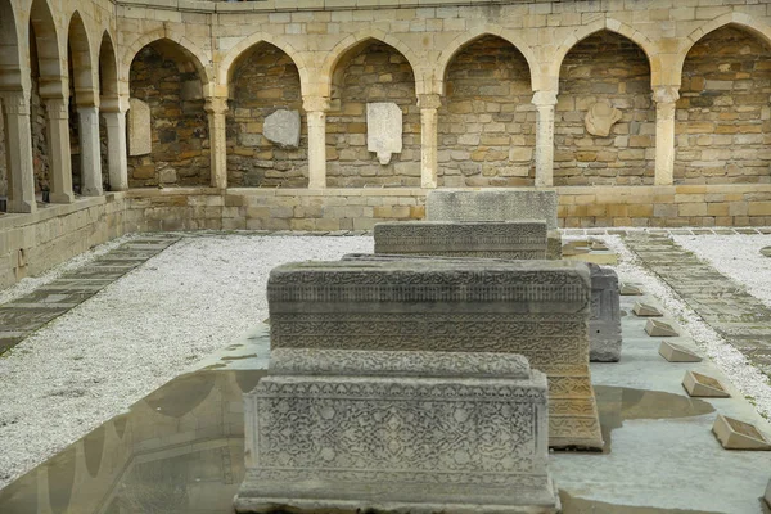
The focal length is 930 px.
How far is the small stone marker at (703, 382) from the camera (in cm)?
491.8
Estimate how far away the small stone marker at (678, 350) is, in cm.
569.9
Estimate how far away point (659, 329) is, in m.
6.49
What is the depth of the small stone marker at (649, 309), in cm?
719.1
